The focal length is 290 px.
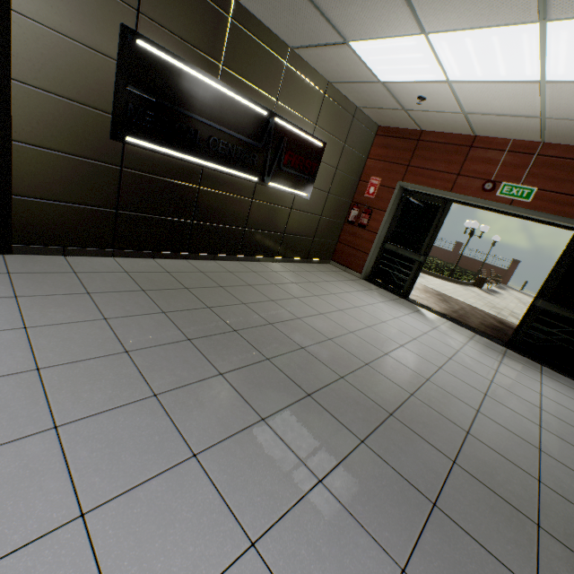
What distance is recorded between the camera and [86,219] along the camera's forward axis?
3305mm

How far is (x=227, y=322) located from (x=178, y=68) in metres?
2.93

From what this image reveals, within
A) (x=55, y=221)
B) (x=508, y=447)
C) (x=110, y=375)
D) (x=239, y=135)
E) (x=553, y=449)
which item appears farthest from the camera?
(x=239, y=135)

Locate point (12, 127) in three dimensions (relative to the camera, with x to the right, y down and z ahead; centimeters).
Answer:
(-248, -144, 259)

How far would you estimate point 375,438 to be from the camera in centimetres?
205

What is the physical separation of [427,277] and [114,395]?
50.2 ft

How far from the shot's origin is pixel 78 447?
1.40 metres

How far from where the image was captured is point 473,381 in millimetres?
3398

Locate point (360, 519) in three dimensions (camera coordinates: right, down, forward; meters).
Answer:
(0.38, 1.19, 1.47)

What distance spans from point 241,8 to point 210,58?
727mm

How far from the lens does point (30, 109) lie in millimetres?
2639

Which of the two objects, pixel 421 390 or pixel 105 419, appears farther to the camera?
pixel 421 390

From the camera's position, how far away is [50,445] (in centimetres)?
137

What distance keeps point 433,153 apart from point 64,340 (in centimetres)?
652

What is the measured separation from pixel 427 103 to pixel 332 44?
1831 mm

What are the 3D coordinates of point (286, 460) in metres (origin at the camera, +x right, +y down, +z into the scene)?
(0.00, 1.01, 1.67)

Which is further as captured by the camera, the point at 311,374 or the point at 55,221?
the point at 55,221

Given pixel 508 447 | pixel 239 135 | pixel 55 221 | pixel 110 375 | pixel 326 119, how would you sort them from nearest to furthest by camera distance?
1. pixel 110 375
2. pixel 508 447
3. pixel 55 221
4. pixel 239 135
5. pixel 326 119

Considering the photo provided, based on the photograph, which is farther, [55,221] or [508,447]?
[55,221]

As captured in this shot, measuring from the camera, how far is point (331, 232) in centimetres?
687

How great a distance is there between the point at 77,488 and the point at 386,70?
519cm

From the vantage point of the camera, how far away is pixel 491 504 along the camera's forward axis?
181cm

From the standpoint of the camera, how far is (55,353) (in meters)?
1.90
